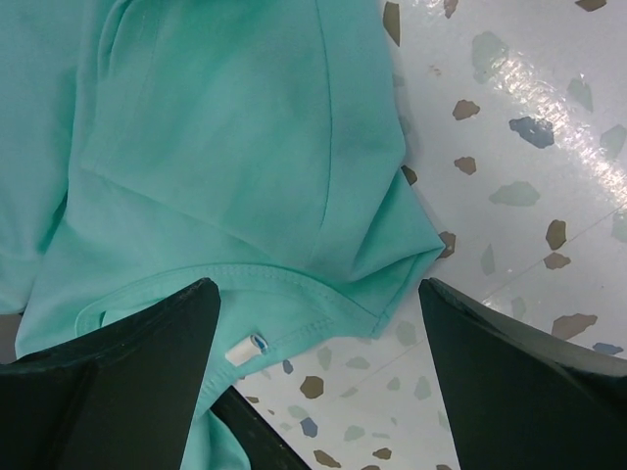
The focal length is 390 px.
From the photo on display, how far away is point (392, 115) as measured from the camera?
6.64 inches

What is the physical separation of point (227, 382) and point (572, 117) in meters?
0.24

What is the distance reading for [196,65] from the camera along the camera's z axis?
179mm

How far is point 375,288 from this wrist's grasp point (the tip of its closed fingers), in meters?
0.05

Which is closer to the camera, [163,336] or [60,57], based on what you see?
[163,336]

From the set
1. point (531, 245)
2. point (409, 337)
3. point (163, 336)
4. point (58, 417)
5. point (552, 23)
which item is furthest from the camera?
point (409, 337)

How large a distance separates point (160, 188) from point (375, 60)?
12.2 cm

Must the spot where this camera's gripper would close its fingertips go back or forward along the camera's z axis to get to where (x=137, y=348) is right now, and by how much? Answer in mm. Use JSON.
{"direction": "back", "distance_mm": 63}

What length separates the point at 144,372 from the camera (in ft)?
0.29

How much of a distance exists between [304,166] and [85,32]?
4.66 inches

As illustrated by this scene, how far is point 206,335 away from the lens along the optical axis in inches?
5.35

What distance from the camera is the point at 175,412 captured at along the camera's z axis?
0.11m

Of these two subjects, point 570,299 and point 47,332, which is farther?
point 47,332

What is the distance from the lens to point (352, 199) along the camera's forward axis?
6.83 inches

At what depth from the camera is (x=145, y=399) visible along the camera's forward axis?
0.297 ft

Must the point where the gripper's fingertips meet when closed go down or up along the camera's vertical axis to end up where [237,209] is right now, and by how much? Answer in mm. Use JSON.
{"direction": "up", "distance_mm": 34}

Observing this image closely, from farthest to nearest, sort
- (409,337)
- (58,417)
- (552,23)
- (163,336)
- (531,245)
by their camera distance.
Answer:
(409,337)
(531,245)
(552,23)
(163,336)
(58,417)

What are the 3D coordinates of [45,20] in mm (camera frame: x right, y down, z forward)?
(-127, -102, 176)

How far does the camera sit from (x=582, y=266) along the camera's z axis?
0.17 metres

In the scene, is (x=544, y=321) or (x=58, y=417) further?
(x=544, y=321)

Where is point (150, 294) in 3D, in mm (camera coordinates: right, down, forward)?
(-99, 31, 221)

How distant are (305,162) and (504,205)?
93mm

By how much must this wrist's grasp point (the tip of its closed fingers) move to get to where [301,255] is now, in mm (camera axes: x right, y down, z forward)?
(-8, -11, 38)

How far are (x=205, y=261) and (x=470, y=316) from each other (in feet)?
0.49

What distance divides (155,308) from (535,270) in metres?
0.16

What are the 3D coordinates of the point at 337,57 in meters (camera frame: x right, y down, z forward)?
(0.007, -0.078, 0.164)

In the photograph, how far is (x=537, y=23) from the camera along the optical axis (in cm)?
15.3
